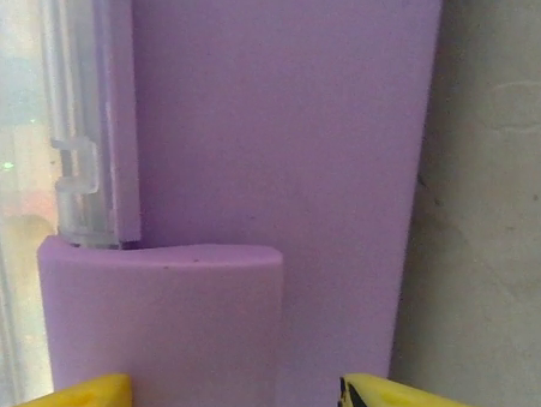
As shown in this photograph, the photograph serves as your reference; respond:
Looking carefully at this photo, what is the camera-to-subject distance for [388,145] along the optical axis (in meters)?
0.106

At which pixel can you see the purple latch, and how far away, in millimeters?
(163, 339), 85 millimeters

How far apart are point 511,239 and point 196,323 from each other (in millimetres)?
74

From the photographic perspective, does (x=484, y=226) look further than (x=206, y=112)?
Yes

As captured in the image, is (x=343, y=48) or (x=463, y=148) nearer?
(x=343, y=48)

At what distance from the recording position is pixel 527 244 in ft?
0.351

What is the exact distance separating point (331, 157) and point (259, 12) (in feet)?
0.107

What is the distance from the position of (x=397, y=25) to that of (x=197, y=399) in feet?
0.278

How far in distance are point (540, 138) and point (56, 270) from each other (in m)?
0.100

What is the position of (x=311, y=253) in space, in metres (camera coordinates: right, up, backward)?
(0.009, -0.011, -0.107)

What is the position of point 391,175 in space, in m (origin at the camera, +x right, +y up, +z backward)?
(0.027, 0.006, -0.108)

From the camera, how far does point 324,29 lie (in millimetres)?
95

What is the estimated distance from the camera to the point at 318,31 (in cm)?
9.5

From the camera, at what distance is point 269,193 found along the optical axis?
100mm

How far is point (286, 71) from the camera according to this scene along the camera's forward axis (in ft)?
0.312

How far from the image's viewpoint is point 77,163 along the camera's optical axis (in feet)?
0.280

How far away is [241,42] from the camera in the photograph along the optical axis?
3.60 inches
